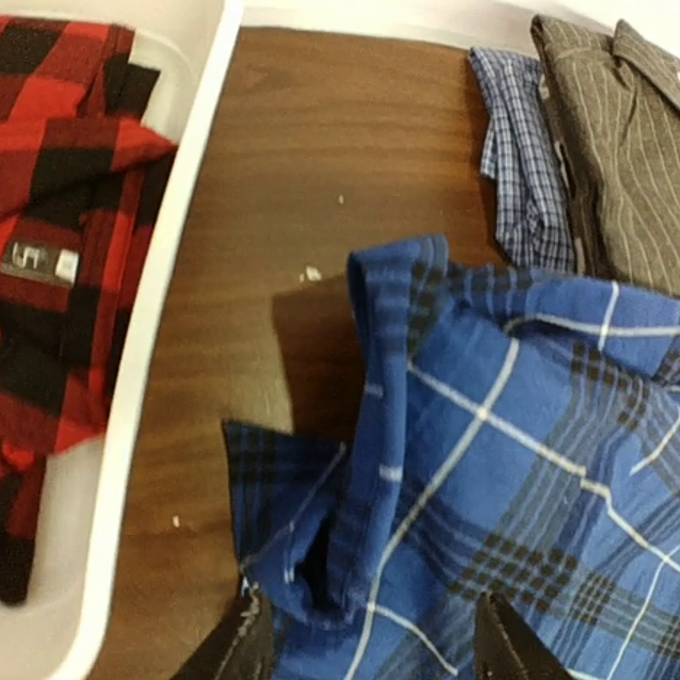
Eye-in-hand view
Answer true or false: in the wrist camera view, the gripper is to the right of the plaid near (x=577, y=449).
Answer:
false
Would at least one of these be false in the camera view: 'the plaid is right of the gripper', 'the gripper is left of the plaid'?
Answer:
no
